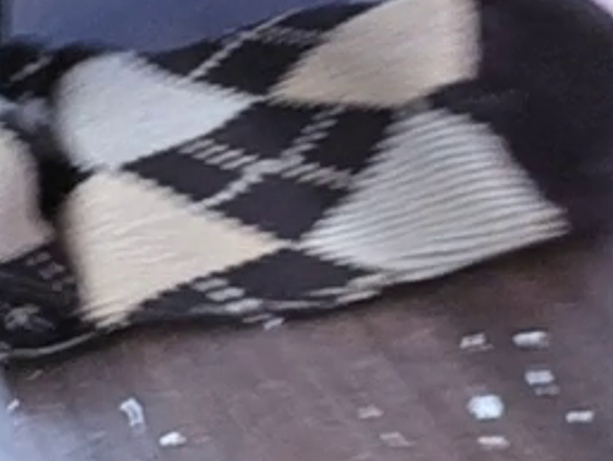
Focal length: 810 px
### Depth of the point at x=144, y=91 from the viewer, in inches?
Estimated at 6.8 in.

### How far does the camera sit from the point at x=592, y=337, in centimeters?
I'd say 13.6 cm.

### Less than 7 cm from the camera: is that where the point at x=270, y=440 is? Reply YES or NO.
NO

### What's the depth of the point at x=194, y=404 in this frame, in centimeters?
It's roughly 13.9 cm from the lens.

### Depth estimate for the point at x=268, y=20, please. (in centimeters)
Looks like 18.0 cm.

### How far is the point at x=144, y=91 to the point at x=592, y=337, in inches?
About 4.2 in.

